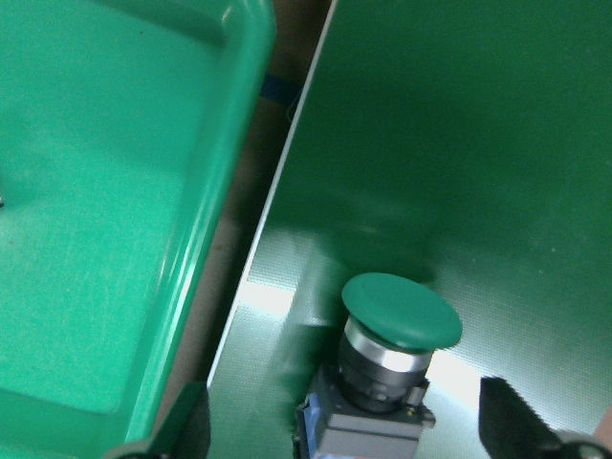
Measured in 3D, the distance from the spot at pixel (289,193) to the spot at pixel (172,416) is 0.075 m.
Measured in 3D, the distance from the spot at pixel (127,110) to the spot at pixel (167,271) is 0.075 m.
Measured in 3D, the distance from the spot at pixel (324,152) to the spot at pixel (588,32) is 0.093 m.
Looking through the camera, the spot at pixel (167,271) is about 0.210 m away.
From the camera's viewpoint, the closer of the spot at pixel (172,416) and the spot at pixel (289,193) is the spot at pixel (172,416).
